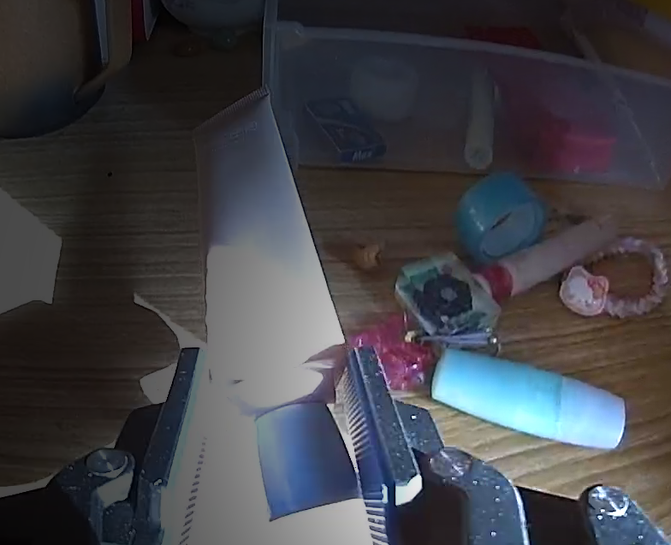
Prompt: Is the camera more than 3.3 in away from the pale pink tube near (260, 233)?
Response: yep

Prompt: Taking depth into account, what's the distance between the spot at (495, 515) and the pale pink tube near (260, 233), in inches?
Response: 3.9

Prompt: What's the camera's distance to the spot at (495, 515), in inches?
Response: 2.7

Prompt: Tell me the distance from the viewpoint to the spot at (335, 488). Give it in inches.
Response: 3.8

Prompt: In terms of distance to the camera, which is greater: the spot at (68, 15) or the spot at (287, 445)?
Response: spot at (68, 15)

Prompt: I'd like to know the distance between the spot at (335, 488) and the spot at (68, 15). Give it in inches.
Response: 9.9

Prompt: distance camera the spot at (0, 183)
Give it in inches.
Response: 9.0

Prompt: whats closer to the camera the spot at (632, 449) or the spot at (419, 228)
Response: spot at (632, 449)

